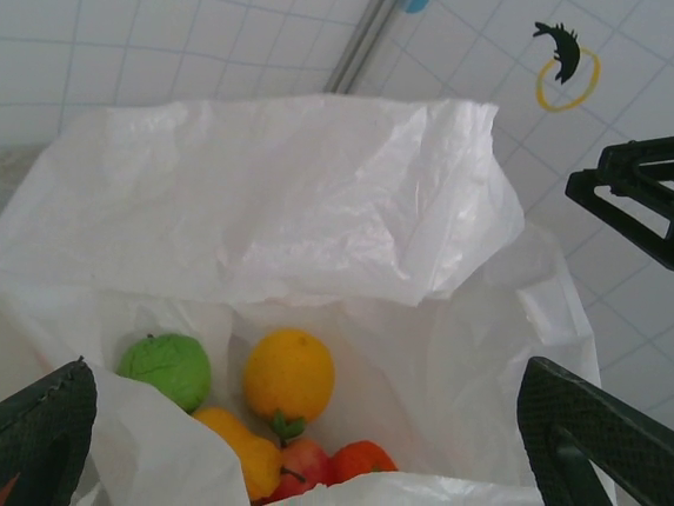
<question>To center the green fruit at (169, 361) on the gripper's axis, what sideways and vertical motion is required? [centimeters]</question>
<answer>left: 9.8 centimeters; down: 17.1 centimeters</answer>
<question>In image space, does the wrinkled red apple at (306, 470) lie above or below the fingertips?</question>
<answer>below</answer>
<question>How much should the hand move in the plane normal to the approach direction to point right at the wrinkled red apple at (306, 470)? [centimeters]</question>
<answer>right: 0.2 centimeters; down: 23.1 centimeters</answer>
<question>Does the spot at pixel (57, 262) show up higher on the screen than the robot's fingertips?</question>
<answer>yes</answer>
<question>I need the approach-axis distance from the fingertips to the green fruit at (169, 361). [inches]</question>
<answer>7.2 inches</answer>
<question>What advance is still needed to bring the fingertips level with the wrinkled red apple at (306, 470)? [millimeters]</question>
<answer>139 millimeters</answer>
